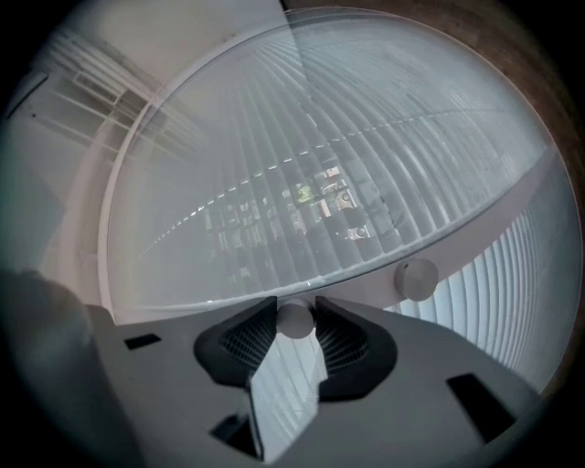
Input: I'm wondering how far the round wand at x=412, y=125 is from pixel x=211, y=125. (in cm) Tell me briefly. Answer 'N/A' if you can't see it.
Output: N/A
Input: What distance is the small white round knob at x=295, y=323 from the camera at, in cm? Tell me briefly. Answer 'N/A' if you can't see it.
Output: Around 10.8 centimeters.
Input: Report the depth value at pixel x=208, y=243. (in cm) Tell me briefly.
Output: About 18.5 centimeters.
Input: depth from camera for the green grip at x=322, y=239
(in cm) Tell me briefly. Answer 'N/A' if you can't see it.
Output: N/A
